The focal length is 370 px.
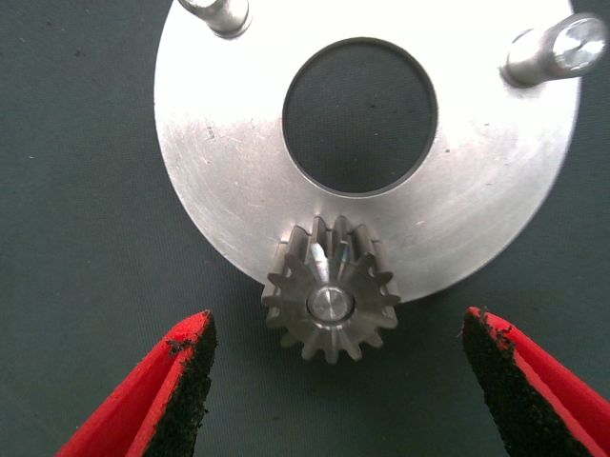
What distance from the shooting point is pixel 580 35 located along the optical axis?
0.087 metres

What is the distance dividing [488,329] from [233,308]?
0.099 metres

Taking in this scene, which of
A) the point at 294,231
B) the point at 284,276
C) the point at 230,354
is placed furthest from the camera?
the point at 230,354

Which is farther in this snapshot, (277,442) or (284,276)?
(277,442)

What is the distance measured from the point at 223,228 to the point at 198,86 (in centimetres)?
4.8

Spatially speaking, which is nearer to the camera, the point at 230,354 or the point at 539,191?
the point at 539,191

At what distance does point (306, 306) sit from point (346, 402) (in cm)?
7.7

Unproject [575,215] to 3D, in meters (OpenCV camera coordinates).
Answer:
(0.098, -0.007, 0.132)

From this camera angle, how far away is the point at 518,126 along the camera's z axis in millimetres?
116

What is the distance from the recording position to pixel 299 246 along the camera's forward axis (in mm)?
120

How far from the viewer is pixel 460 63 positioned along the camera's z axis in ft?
0.367

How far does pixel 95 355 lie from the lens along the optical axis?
0.162m

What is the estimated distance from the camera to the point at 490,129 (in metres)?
0.117

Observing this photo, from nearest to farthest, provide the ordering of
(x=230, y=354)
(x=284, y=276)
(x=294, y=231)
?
(x=284, y=276)
(x=294, y=231)
(x=230, y=354)

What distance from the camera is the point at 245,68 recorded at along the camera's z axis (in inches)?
4.58

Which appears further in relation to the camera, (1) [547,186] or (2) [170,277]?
(2) [170,277]

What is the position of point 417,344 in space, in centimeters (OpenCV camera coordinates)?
(4.6, 4.5, 15.2)

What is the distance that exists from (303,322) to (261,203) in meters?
0.044

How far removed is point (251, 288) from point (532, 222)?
0.109 m

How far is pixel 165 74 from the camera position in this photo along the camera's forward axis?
4.65 inches

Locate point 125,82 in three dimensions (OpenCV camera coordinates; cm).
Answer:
(-6.3, -5.3, 12.7)

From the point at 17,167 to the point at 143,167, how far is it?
1.97 inches

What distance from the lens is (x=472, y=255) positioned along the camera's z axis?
13.1 centimetres
